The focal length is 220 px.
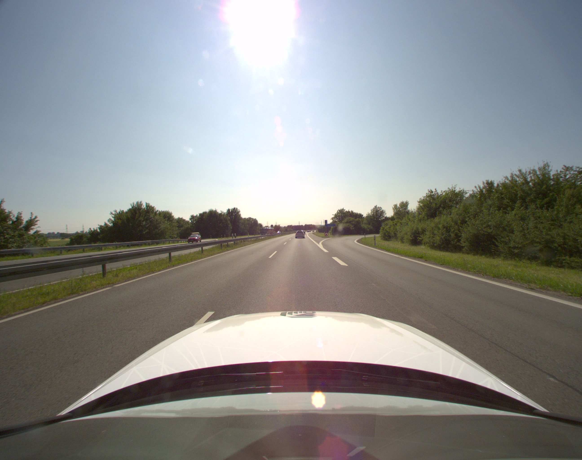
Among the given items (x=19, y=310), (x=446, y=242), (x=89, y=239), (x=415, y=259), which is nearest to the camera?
(x=19, y=310)

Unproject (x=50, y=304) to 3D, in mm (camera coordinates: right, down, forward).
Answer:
(-5506, 1682, 4910)

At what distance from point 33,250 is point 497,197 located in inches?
1399

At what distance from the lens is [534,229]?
11.8 metres

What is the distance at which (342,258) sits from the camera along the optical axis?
1142 cm

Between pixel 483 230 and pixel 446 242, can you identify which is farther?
pixel 446 242

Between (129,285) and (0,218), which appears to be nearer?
(129,285)

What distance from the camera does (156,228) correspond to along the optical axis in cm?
3854

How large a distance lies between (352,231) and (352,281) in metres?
58.5

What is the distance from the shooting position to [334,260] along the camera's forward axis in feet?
35.5

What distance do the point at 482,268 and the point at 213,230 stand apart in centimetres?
7714

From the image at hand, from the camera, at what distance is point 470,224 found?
1569 cm

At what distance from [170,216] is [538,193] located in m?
68.0

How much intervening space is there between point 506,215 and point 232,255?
1770cm

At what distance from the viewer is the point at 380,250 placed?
16498 mm

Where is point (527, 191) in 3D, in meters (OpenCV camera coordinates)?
(16.06, -2.52, 15.02)

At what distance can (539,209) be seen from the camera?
14045mm

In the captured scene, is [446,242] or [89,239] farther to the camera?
[89,239]

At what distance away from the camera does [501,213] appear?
15.5 metres

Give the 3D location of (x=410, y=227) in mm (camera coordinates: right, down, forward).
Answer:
(13299, -119, 25120)

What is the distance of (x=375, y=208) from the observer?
246 feet

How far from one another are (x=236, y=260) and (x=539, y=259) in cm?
1569

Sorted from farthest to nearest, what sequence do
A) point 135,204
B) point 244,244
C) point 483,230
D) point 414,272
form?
1. point 135,204
2. point 244,244
3. point 483,230
4. point 414,272
